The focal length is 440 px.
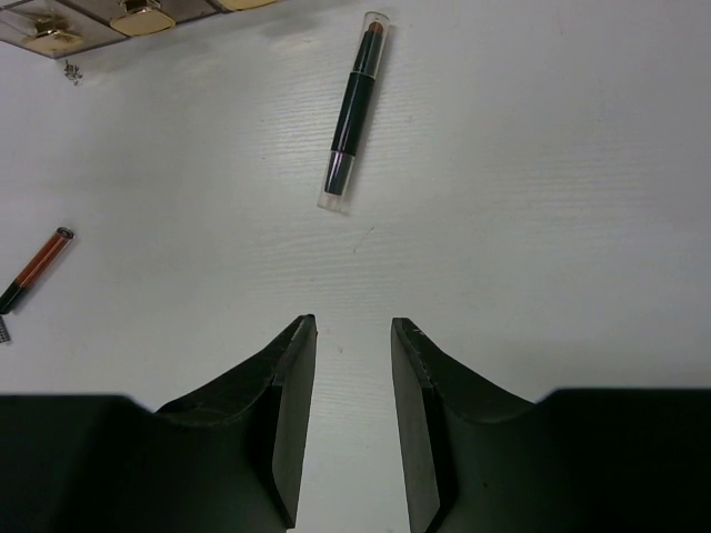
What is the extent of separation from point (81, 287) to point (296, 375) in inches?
12.52

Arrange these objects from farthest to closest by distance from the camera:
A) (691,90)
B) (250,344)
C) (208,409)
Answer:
(250,344) → (691,90) → (208,409)

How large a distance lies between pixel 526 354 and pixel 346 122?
0.586 feet

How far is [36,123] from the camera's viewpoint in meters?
0.359

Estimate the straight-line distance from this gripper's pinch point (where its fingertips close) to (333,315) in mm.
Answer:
149

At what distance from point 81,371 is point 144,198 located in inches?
6.35

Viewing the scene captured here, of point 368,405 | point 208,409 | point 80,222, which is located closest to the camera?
point 208,409

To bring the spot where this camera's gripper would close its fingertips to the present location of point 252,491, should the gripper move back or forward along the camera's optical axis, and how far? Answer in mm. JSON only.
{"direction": "back", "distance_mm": 76}

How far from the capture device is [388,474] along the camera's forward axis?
0.967 feet

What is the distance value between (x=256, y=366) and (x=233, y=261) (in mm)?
227

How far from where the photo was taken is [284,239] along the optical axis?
0.302 meters

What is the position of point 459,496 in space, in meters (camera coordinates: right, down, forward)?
(0.016, 0.035, 0.065)

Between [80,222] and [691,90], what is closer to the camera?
[691,90]

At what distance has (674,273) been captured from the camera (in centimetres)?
23.7

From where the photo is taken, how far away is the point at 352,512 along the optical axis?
1.000 ft

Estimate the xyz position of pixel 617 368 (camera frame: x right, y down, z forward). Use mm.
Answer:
(152, 59, 249)

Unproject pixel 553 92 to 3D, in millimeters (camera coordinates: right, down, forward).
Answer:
(115, -98, 247)

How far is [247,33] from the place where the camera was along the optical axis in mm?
298

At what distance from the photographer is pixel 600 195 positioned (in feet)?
0.801

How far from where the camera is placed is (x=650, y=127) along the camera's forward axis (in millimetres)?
234

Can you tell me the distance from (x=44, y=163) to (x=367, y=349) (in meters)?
0.307

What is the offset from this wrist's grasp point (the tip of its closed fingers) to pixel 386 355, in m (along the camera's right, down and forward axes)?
(0.023, 0.039, 0.139)

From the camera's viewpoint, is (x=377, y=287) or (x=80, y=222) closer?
(x=377, y=287)

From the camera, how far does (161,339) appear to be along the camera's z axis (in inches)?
13.36

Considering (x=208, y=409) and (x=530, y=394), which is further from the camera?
(x=530, y=394)

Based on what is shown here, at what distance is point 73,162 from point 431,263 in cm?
29.7

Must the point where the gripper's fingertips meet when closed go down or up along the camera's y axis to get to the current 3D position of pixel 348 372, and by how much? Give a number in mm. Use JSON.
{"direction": "down", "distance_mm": 52}
